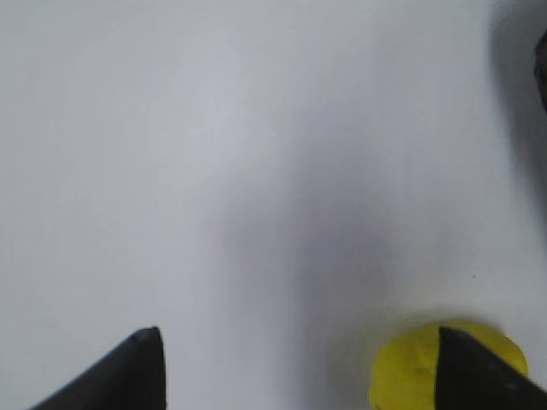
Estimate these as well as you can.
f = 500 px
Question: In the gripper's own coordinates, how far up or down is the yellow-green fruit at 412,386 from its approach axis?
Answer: Down 9.4 centimetres.

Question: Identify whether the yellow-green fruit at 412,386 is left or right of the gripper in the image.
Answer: Right!

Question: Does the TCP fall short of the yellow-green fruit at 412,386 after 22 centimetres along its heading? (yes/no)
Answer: No.

